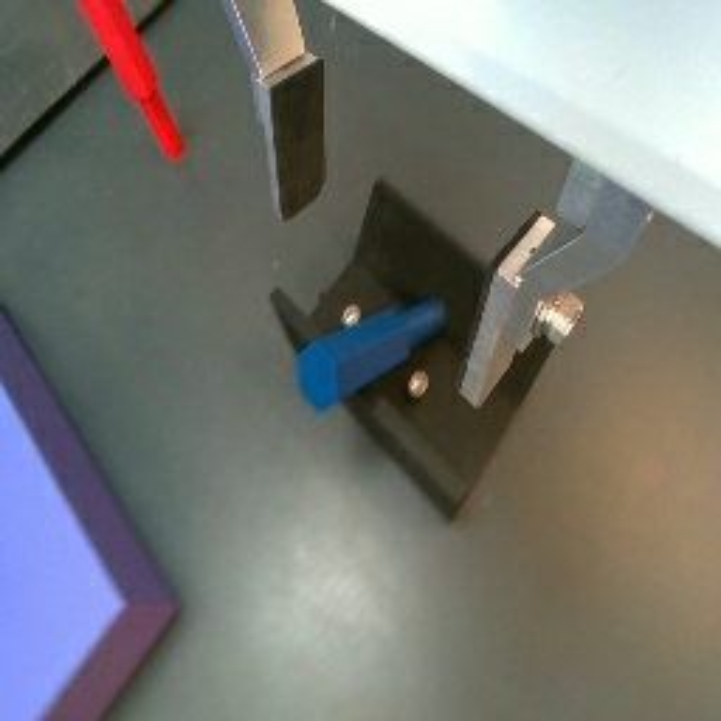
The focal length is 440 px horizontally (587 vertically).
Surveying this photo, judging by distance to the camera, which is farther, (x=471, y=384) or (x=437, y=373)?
(x=437, y=373)

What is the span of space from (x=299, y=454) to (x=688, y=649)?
0.200 meters

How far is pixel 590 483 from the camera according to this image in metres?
0.228

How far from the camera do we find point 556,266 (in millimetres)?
100

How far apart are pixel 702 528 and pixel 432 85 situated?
0.266 meters

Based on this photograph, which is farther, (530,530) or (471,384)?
(530,530)

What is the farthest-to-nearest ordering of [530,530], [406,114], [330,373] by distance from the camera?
[406,114] > [530,530] > [330,373]

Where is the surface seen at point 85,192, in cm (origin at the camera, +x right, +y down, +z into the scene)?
(-20.3, -9.8, 33.4)

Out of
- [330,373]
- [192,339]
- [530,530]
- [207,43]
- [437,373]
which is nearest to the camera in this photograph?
[330,373]

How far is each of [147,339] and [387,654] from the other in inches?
8.09

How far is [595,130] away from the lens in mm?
67

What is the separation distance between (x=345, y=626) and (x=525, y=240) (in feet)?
0.571

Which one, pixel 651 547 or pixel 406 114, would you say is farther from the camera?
pixel 406 114

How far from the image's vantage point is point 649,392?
9.37 inches

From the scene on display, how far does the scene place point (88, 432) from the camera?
27.3 centimetres

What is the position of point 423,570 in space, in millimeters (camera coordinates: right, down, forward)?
(37, 79, 225)

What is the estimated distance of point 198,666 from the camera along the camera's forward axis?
0.225 metres

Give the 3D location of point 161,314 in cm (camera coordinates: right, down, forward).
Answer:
(-12.6, -2.5, 29.2)

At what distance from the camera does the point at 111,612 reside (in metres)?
0.185

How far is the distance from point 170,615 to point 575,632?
202mm

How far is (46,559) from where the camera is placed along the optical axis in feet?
0.642

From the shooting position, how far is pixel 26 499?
0.674ft

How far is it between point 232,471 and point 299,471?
1.57 inches
